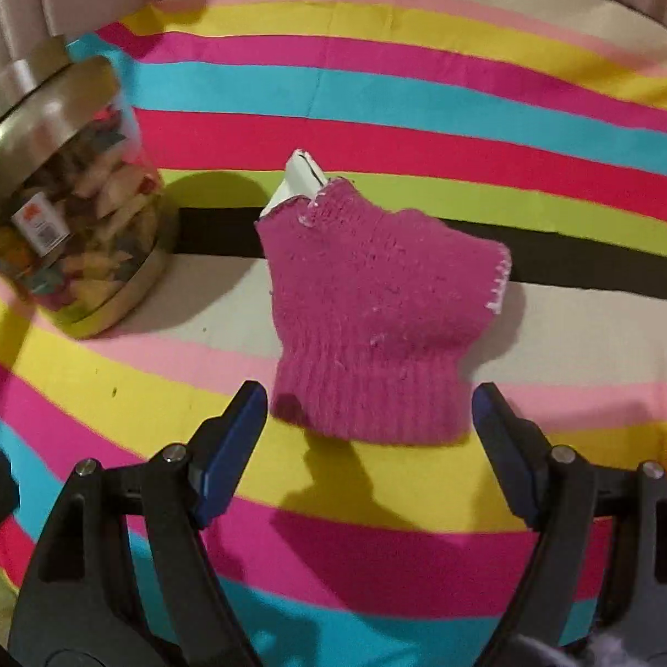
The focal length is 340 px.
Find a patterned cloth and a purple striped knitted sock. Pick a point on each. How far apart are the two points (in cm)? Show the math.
Patterned cloth: at (507, 104), depth ≈ 27.4 cm
Purple striped knitted sock: at (382, 300), depth ≈ 13.2 cm
Offset in the image plane ≈ 22.9 cm
Depth offset = 27.4 − 13.2 = 14.2 cm
Total distance = √(offset in the image plane² + depth offset²) = √(22.9² + 14.2²) = 26.9 cm
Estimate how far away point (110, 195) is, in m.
0.139
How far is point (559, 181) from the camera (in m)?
0.231
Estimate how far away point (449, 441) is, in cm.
13.2
